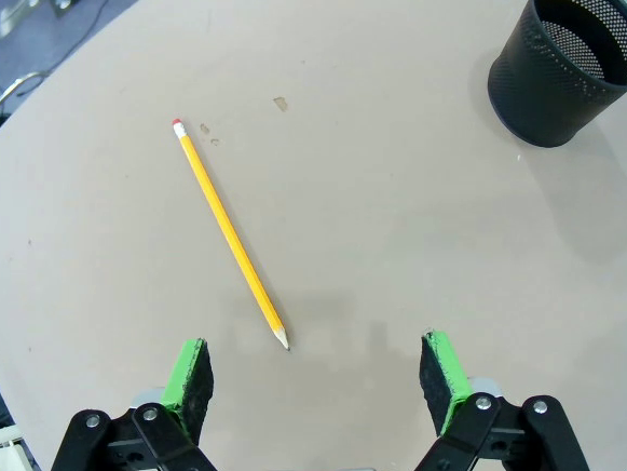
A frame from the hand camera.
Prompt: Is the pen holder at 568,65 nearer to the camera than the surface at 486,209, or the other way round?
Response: pen holder at 568,65

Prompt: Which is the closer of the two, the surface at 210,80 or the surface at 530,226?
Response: surface at 530,226

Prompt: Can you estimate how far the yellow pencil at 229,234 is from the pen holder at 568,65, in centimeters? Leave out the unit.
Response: 22.5

